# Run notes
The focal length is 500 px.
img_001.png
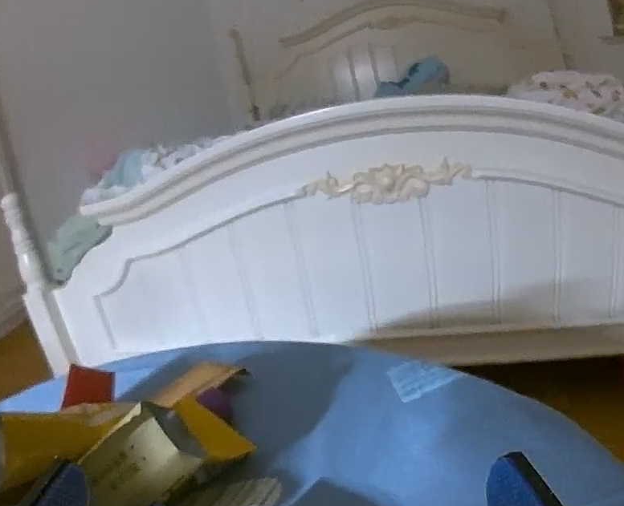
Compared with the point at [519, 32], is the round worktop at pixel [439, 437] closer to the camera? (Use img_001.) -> Yes
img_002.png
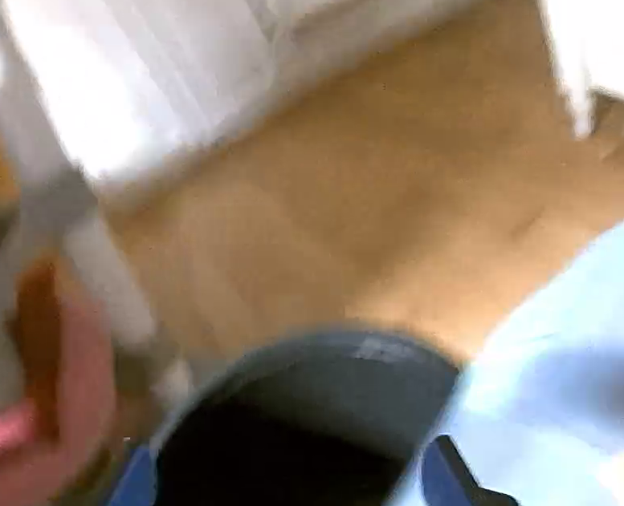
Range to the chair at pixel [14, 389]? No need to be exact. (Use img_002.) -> The chair at pixel [14, 389] sits about 516 millimetres away.
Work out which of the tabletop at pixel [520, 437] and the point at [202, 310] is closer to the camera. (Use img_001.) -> The nearer one is the tabletop at pixel [520, 437].
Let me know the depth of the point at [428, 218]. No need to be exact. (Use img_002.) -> That's 1159 millimetres.
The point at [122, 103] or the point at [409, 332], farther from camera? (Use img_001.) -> My answer is the point at [122, 103].
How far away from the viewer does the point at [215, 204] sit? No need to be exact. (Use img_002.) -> That's 1624 millimetres.
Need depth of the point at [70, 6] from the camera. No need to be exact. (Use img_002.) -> About 1426 millimetres.
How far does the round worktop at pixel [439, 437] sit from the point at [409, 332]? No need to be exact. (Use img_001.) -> Straight line: 815 millimetres.
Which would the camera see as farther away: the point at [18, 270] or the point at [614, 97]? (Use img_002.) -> The point at [614, 97] is more distant.
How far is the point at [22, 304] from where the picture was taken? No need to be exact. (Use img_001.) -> Looks like 2380 millimetres.
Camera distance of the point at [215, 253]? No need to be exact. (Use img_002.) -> I'd estimate 1395 millimetres.
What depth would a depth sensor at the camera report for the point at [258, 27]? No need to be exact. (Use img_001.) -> Approximately 2875 millimetres.
